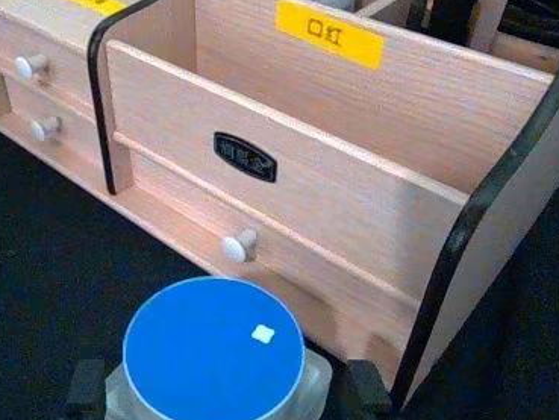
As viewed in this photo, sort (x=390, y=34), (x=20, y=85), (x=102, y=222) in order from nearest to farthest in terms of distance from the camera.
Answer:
(x=390, y=34) → (x=102, y=222) → (x=20, y=85)

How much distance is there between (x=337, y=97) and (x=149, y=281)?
0.12m

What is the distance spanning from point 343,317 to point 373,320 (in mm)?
15

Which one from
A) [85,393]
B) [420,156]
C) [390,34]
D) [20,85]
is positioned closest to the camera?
[85,393]

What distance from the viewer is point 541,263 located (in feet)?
0.94

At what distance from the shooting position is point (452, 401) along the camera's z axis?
0.23 metres

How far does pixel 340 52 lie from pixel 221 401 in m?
0.15

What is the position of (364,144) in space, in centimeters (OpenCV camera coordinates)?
(3.5, -2.8, 26.2)

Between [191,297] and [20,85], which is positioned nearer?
[191,297]

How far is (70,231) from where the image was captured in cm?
28.5

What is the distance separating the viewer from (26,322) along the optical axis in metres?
0.24

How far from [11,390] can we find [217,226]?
110mm

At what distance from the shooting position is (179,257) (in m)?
0.28

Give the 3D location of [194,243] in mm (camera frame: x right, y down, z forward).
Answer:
(-40, 15, 275)

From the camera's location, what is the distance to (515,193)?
0.656 feet

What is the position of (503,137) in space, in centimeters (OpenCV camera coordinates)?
(7.8, -2.6, 22.2)

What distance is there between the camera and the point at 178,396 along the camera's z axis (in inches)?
6.43

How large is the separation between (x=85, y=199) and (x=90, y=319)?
0.08 metres

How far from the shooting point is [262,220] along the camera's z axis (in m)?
0.24

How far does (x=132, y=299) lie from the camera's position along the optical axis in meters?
0.26

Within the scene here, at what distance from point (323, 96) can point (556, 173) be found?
0.368ft

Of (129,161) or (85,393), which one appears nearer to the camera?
(85,393)

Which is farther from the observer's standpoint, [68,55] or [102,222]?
[102,222]
